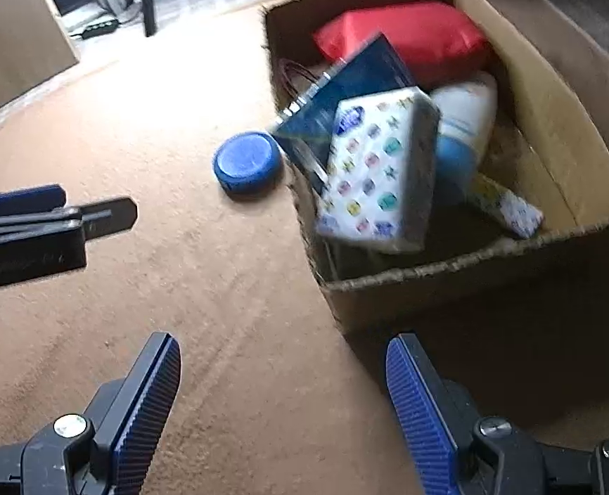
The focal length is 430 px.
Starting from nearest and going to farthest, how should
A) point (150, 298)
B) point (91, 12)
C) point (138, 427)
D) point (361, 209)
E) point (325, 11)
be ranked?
point (138, 427)
point (361, 209)
point (150, 298)
point (325, 11)
point (91, 12)

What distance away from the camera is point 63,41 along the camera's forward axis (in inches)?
18.31

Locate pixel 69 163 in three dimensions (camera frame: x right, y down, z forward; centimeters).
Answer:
(-23.0, -8.1, 37.6)

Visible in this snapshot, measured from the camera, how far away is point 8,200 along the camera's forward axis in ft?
0.710

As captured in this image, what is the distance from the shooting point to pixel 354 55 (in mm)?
242

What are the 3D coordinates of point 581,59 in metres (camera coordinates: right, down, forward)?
(0.253, -0.165, 0.305)

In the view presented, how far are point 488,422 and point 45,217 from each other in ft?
0.597

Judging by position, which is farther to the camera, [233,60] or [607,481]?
[233,60]

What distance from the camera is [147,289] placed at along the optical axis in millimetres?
283

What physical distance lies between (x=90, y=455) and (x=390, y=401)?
17.4cm

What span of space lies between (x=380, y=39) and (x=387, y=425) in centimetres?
22.7

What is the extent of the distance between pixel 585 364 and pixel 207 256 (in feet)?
0.802

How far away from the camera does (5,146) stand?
16.95 inches

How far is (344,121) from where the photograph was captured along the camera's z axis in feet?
0.716

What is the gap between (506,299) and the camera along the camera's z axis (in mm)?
227

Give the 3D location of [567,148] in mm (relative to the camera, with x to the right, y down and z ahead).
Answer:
(162, -59, 226)

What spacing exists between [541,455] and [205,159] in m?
0.312

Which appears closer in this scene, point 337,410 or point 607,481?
point 607,481

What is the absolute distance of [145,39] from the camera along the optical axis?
0.476 m

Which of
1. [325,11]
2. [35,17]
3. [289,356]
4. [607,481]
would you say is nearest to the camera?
[607,481]

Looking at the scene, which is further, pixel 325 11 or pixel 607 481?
pixel 325 11

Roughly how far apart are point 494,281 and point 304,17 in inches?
10.22

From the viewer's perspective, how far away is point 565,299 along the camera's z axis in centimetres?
21.7
